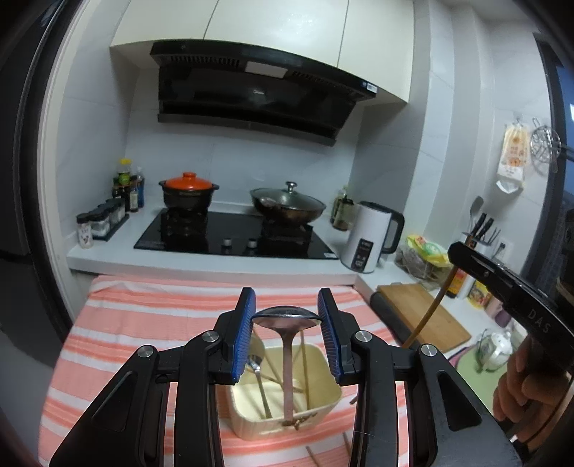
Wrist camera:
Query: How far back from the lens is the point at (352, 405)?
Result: 34 cm
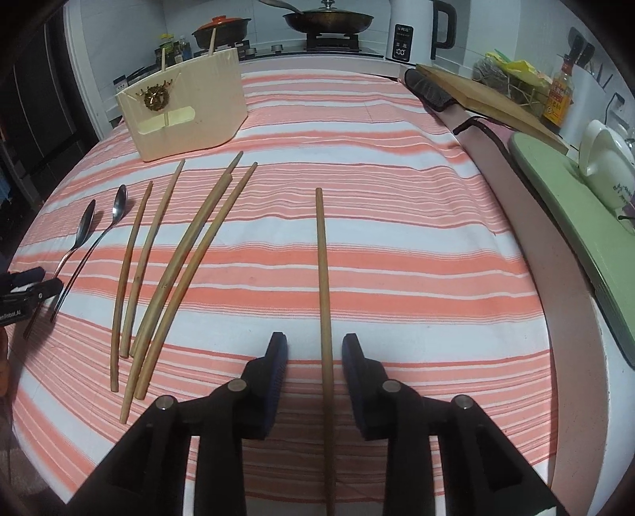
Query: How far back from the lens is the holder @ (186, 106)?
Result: 21 cm
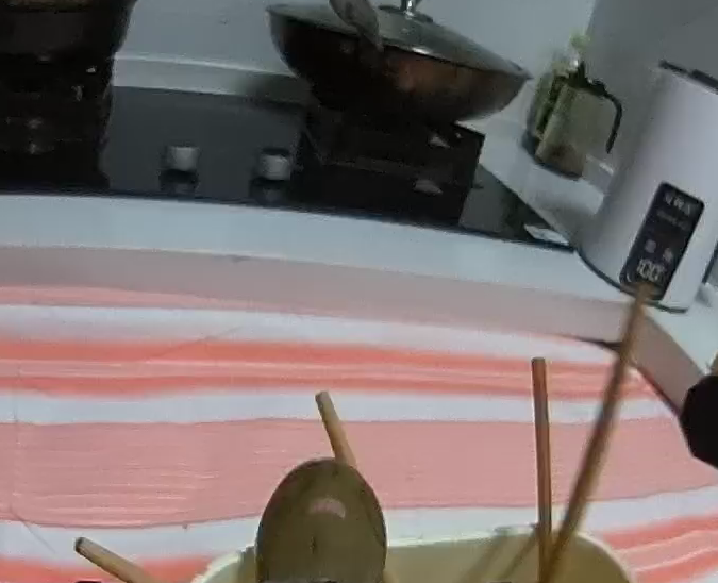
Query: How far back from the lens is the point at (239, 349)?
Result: 47 cm
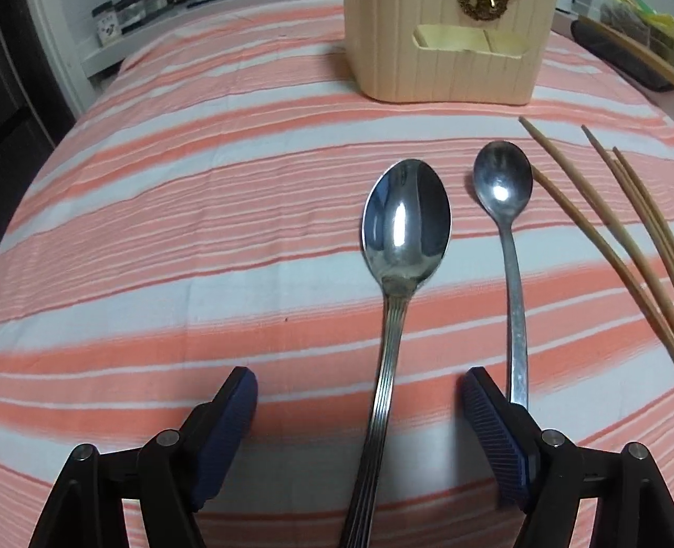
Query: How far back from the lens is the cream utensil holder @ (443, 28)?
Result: 17 cm
